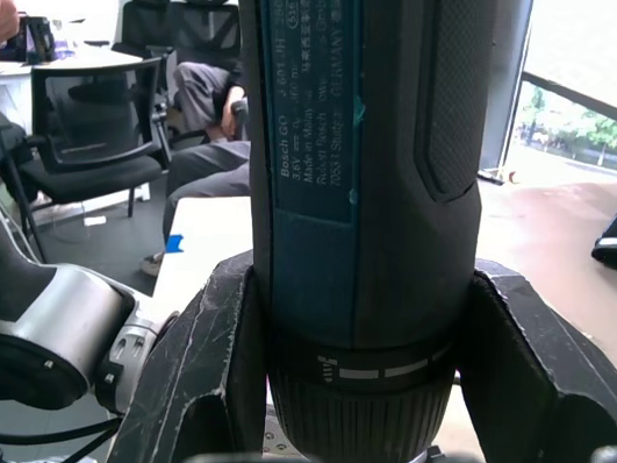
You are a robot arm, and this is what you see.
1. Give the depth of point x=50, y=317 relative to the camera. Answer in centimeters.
Its depth is about 26 cm.
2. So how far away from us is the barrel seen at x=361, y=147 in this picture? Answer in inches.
That's 2 in.
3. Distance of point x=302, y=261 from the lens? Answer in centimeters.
The depth is 7 cm.
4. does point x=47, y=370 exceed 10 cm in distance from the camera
yes
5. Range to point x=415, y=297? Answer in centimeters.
Close to 7 cm.
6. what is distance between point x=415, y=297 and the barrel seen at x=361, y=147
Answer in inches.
My estimate is 1 in.
